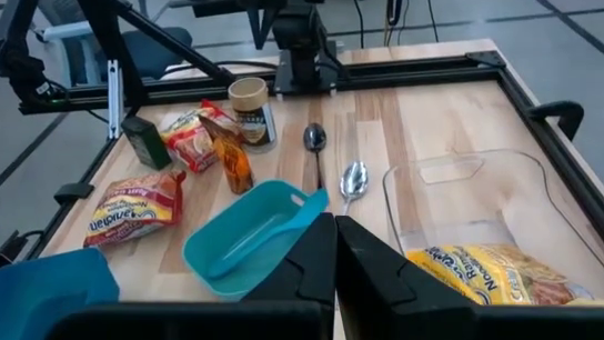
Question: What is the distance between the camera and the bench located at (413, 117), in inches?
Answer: 24.9 in

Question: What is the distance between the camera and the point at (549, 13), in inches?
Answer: 109.6 in

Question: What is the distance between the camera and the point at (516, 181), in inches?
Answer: 19.5 in

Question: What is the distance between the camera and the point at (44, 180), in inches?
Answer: 75.8 in

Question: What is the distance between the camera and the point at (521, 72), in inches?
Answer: 87.3 in

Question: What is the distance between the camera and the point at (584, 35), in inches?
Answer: 97.2 in

